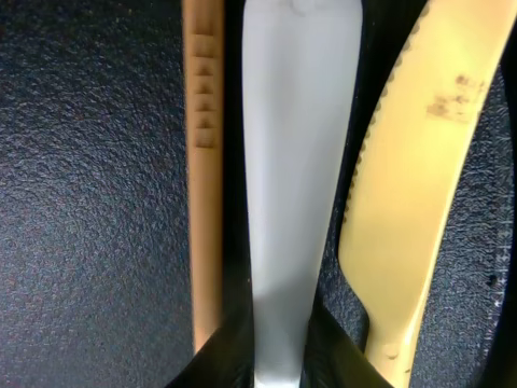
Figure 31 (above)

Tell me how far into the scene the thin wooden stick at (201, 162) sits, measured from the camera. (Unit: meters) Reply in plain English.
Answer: Estimated at 0.083 meters.
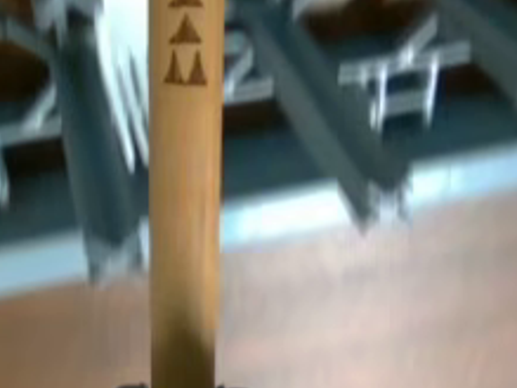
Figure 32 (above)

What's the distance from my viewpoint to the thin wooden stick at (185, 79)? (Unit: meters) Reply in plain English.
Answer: About 0.082 meters from the camera.
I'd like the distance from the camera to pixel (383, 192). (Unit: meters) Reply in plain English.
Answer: Roughly 0.146 meters from the viewpoint.
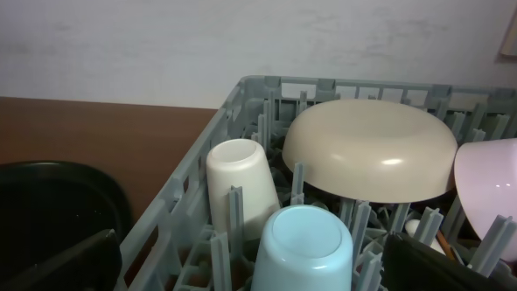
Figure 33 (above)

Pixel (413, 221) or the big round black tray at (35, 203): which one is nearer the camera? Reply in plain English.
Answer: Pixel (413, 221) is closer to the camera.
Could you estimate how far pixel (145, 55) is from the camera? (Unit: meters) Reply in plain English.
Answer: 0.616 meters from the camera.
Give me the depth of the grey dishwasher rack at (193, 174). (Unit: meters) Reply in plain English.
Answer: The depth is 0.277 meters.
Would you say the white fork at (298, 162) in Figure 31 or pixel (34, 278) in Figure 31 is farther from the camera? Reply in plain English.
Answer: I think pixel (34, 278) in Figure 31.
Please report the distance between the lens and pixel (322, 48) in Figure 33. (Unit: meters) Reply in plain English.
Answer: About 0.561 meters.
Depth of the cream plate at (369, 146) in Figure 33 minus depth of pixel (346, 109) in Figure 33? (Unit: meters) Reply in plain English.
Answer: -0.076 meters, approximately.
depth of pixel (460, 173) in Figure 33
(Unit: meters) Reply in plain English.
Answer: 0.273 meters from the camera.
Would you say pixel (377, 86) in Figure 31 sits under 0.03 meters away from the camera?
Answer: No.
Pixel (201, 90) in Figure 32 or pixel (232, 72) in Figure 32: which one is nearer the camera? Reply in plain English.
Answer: Pixel (201, 90) in Figure 32.
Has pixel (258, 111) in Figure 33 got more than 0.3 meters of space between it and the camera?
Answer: Yes.
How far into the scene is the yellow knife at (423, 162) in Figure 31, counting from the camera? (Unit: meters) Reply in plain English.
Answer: That's 0.073 meters.
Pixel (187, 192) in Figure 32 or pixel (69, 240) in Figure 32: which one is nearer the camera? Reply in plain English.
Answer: That would be pixel (187, 192) in Figure 32.
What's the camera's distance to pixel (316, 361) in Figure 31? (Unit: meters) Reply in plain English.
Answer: Roughly 0.072 meters from the viewpoint.
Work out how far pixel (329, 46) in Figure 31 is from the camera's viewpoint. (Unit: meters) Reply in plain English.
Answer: About 0.067 meters.
